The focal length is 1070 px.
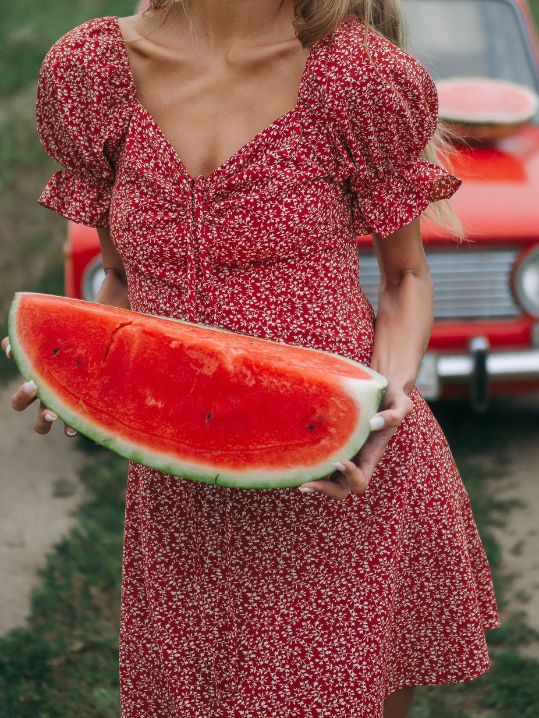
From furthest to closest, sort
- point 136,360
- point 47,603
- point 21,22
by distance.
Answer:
1. point 21,22
2. point 47,603
3. point 136,360

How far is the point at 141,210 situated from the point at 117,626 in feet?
7.69

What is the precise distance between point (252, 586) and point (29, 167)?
8340 millimetres

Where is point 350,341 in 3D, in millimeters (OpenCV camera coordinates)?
(150, -33, 1987)

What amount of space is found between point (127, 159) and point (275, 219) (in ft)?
1.02

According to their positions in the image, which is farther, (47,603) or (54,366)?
(47,603)

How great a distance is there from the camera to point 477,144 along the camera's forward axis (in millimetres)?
5348

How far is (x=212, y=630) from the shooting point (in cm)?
200

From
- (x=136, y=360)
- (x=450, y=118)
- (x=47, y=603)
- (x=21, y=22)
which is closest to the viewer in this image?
(x=136, y=360)

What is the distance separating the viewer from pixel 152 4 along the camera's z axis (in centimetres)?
210

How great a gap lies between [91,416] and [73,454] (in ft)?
12.1

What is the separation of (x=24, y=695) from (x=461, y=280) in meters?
2.52

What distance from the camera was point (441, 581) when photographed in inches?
83.1

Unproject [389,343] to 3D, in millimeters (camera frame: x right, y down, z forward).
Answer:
(228, -30, 2028)

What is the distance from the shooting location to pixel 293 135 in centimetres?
189

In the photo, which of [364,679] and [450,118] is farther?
[450,118]

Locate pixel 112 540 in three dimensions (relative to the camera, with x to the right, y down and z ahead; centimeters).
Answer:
(-64, 73, 443)

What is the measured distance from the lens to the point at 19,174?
9.55 m

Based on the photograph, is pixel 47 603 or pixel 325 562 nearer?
pixel 325 562

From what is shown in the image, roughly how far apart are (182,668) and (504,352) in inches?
124

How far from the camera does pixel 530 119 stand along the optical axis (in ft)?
17.7

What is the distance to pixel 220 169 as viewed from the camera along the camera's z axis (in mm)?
1887

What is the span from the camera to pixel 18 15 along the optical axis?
589 inches
